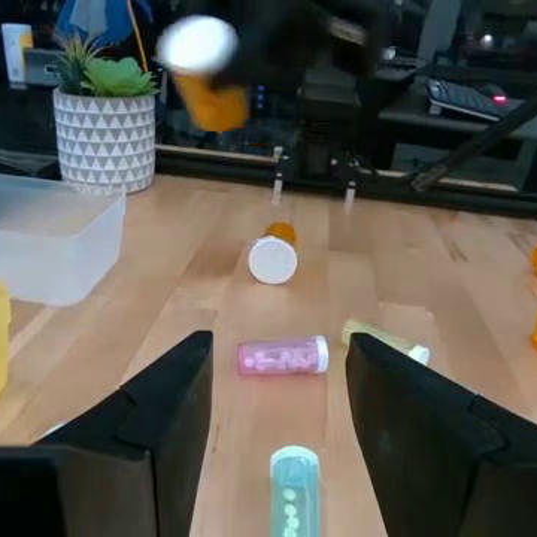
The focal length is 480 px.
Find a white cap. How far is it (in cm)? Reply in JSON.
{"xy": [272, 258], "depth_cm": 45.1}
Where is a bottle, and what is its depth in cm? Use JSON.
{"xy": [288, 357], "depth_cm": 34.0}
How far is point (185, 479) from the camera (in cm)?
7.9
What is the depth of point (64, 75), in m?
0.611
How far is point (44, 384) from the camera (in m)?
0.320
